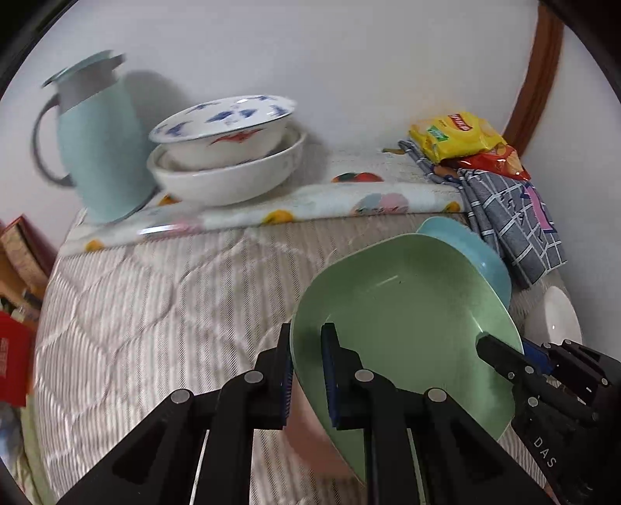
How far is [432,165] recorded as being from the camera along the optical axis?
35.0 cm

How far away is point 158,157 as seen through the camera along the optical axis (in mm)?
223

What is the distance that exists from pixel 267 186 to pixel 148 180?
7.44 inches

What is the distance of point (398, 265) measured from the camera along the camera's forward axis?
150 mm

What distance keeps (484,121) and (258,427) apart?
0.548 meters

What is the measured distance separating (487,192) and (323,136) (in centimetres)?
28.7

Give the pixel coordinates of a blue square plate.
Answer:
[466, 249]

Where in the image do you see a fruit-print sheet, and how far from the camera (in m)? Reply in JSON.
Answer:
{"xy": [311, 206], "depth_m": 0.257}

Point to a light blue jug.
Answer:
(97, 144)

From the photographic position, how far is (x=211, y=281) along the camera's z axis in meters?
0.222

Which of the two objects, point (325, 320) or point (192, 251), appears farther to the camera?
point (192, 251)

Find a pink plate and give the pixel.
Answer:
(311, 435)

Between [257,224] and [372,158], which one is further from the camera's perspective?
[372,158]

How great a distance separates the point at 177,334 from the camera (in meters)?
0.190

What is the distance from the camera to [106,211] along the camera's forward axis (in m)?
0.233

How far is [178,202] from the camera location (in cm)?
26.8

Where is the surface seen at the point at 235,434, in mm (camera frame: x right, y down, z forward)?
(-19, 45, 51)

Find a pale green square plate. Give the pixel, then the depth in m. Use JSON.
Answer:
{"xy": [404, 323], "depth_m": 0.142}

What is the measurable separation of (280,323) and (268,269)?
57 mm

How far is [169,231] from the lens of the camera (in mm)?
234

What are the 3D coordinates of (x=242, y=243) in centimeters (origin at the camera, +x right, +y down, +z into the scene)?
(-6.9, -2.8, 24.8)

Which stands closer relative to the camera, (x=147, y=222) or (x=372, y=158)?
(x=147, y=222)
